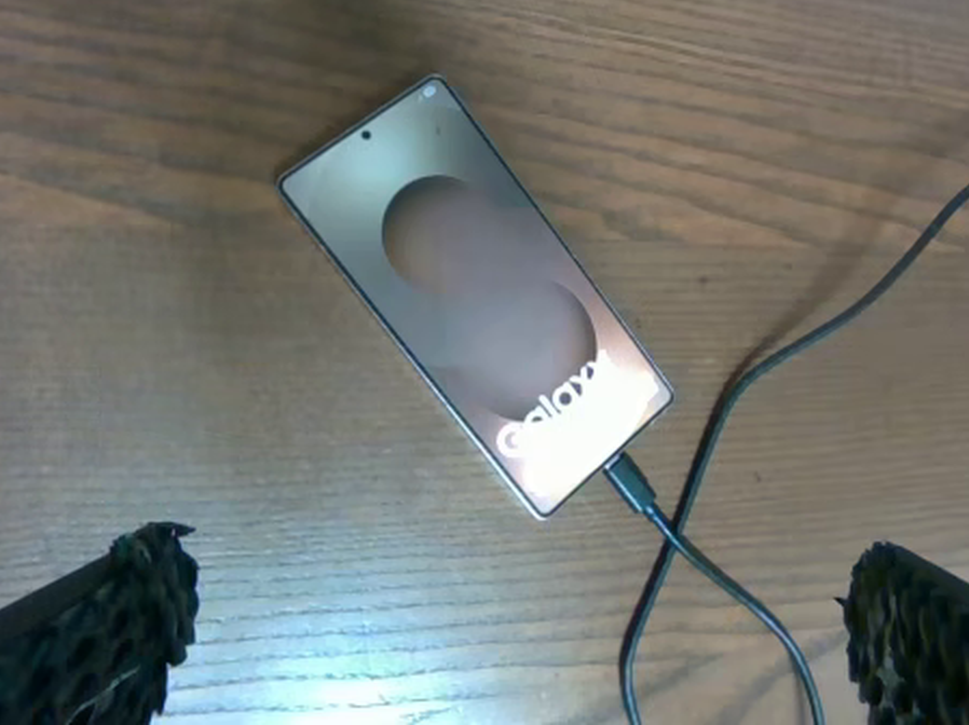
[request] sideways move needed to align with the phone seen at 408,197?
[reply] 42mm to the left
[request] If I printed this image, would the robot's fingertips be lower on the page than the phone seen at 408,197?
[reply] yes
